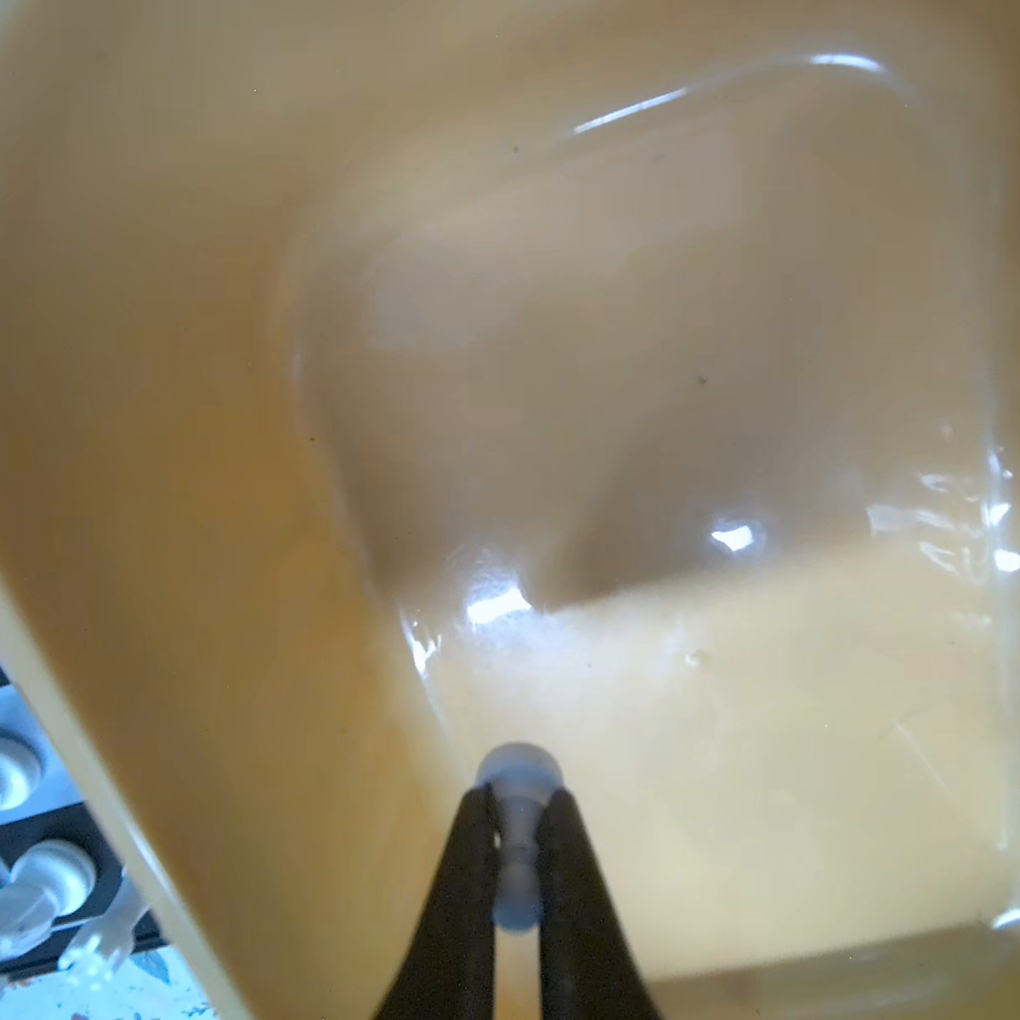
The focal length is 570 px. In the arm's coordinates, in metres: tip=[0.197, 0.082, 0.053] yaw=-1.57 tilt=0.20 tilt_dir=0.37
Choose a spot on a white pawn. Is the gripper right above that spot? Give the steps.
White pawn: pixel (516, 767)
Spot straight below the gripper: (531, 673)
Gap right in the picture ≈ 0.000 m
Gap up in the picture ≈ 0.008 m (measured parallel to the ground, though from here the point appears below the landing spot)
Picture right, in the arm's axes = (cos(yaw), sin(yaw)) = (cos(-1.57), sin(-1.57)) = (0.001, -1.000)
Picture up, in the arm's axes = (-sin(yaw), cos(yaw)) = (1.000, 0.001)
Move = gap right × picture right + gap up × picture up = 0.000 × (0.001, -1.000) + 0.008 × (1.000, 0.001) = (0.008, 0.000) m
Target = tip + move = (0.197, 0.082) + (0.008, 0.000) = (0.205, 0.082) m
Distance to move = √(0.008² + 0.000²) = 0.008 m
Lined up (within 0.02 m)? 0.008 < 0.02, so yes
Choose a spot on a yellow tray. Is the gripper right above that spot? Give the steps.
Yellow tray: pixel (618, 354)
Spot straight below the gripper: (531, 673)
Gap right in the picture ≈ 0.018 m
Gap up in the picture ≈ 0.069 m
Picture right, in the arm's axes = (cos(yaw), sin(yaw)) = (cos(-1.57), sin(-1.57)) = (0.001, -1.000)
Picture up, in the arm's axes = (-sin(yaw), cos(yaw)) = (1.000, 0.001)
Move = gap right × picture right + gap up × picture up = 0.018 × (0.001, -1.000) + 0.069 × (1.000, 0.001) = (0.069, -0.018) m
Target = tip + move = (0.197, 0.082) + (0.069, -0.018) = (0.266, 0.064) m
Distance to move = √(0.069² + (-0.018)²) = 0.071 m
Lined up (within 0.02 m)? 0.071 ≥ 0.02, so no
